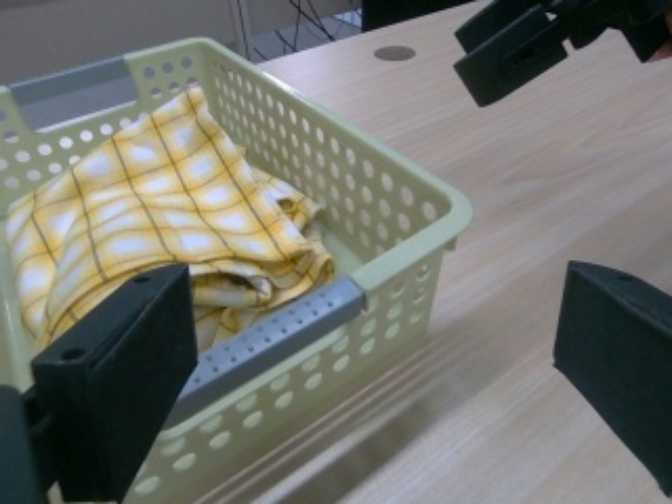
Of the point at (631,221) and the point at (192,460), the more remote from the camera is the point at (631,221).
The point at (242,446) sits 19.5 centimeters from the camera.
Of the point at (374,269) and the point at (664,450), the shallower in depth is the point at (664,450).
